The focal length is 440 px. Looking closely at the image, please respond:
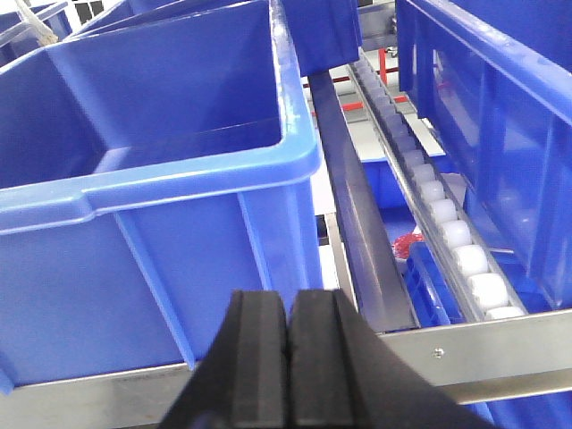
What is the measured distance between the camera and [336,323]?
9.8 cm

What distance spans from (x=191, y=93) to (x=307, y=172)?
48.3 centimetres

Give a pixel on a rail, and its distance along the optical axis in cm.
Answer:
[500, 349], 32.1 cm

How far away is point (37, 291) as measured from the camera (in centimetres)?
26.1

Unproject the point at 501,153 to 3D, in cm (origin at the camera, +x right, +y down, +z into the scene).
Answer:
(17.7, -3.8, 36.5)

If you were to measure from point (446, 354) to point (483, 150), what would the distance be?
17.9cm

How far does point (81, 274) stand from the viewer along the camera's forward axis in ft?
0.83

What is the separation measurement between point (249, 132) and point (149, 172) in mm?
444

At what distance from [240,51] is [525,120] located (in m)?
0.42

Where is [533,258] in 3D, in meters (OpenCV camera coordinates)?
(0.180, 0.043, 0.324)

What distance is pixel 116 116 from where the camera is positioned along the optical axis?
67.7 cm

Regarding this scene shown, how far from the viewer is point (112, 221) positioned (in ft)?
0.76

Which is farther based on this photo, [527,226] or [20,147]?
[20,147]

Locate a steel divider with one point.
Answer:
(357,215)

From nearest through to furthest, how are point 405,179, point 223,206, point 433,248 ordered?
point 223,206 → point 433,248 → point 405,179

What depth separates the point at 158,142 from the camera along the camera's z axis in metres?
0.69

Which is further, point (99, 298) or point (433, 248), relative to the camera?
point (433, 248)

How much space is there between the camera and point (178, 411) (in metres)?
0.07

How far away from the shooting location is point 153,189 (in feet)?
0.72
